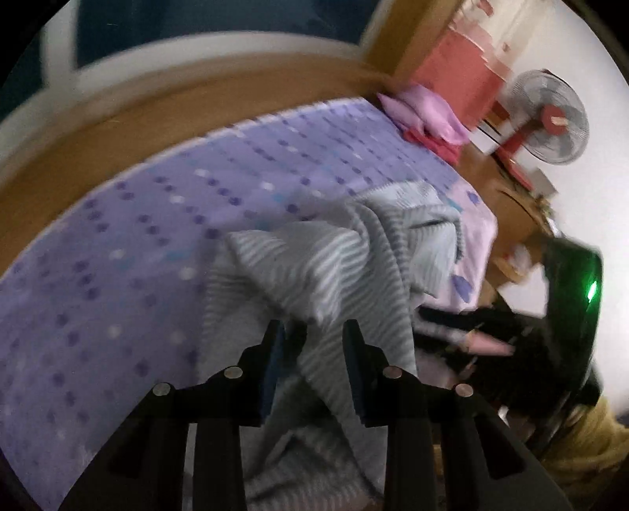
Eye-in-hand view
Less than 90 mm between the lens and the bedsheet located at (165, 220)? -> no
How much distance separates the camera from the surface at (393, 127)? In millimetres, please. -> 447 mm
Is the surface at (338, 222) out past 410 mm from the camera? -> no
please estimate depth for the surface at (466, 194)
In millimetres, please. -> 413 mm
